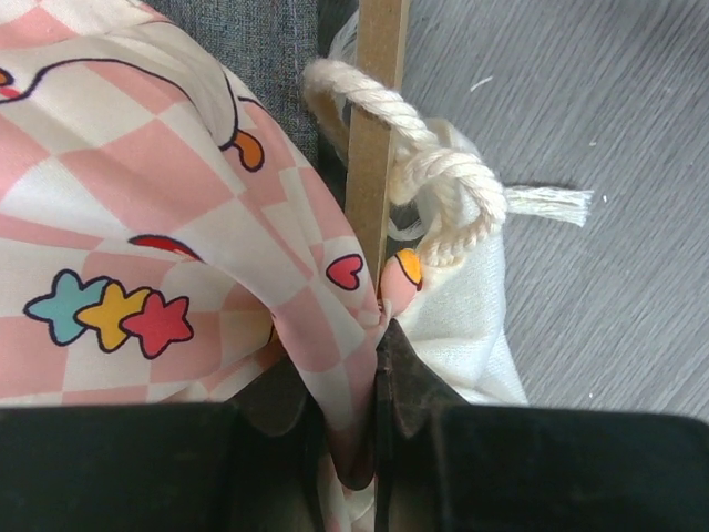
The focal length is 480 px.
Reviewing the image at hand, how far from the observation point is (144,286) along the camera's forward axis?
0.326ft

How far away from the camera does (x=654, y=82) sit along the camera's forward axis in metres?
0.183

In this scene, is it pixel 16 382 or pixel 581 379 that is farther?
pixel 581 379

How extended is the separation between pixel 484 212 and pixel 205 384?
0.259 ft

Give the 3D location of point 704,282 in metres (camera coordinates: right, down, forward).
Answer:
(0.150, 0.007, 0.203)

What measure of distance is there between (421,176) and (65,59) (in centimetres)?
7.0

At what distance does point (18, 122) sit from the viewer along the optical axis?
61 millimetres

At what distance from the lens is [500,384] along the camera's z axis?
17.2cm

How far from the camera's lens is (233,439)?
0.033 metres

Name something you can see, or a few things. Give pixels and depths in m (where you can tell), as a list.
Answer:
- wooden side rail (376, 123): 0.104 m
- white rope (431, 177)

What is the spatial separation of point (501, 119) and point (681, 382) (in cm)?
14.7

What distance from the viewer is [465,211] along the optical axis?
0.430 feet

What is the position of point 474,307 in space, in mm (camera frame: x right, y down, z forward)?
(39, 13, 155)

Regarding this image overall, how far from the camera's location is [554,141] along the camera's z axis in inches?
7.65

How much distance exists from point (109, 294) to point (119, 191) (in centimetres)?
4.0

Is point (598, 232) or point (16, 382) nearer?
point (16, 382)

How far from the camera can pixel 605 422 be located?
0.108ft

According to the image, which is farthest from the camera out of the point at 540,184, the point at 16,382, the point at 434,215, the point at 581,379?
the point at 581,379
